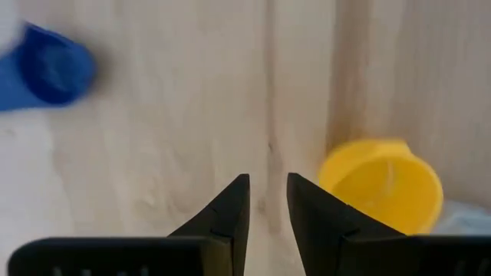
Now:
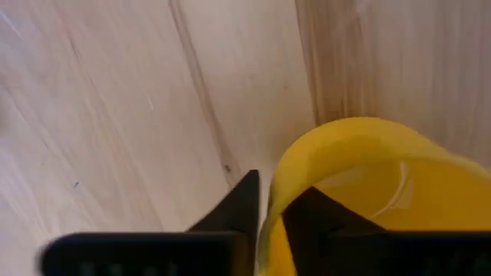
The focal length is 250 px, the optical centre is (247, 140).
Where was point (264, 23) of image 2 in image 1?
[312, 68]
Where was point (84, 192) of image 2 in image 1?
[166, 146]
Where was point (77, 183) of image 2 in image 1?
[164, 139]
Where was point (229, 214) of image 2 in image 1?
on the gripper
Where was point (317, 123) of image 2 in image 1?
[328, 128]
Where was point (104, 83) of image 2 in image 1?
[210, 80]
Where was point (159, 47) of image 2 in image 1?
[252, 68]
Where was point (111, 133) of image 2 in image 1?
[203, 110]
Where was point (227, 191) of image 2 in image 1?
[265, 160]
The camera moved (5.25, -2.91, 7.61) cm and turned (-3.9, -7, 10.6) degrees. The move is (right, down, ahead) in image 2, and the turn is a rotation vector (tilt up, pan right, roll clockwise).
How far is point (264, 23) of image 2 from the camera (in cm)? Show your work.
Match in image 1: (312, 68)
Lens distortion: small
Corrected for the turn = (312, 68) rotated by (3.9, 7, -10.6) degrees = (331, 32)
Parallax in x = 331 - 264 = 67 px
Pixels from centre = 331 - 247 = 84 px
Depth = (focal length * move right - pixels from centre * move ahead) / parallax = (250 * 5.25 - 84 * 7.61) / 67 = (1312.5 - 639.24) / 67 = 673.26 / 67 = 10.0 cm
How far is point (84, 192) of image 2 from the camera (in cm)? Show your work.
Match in image 1: (166, 146)
Lens distortion: small
Corrected for the turn = (166, 146) rotated by (3.9, 7, -10.6) degrees = (199, 141)
Parallax in x = 199 - 84 = 115 px
Pixels from centre = 199 - 247 = -48 px
Depth = (focal length * move right - pixels from centre * move ahead) / parallax = (250 * 5.25 - (-48) * 7.61) / 115 = (1312.5 - (-365.28)) / 115 = 1677.78 / 115 = 14.6 cm
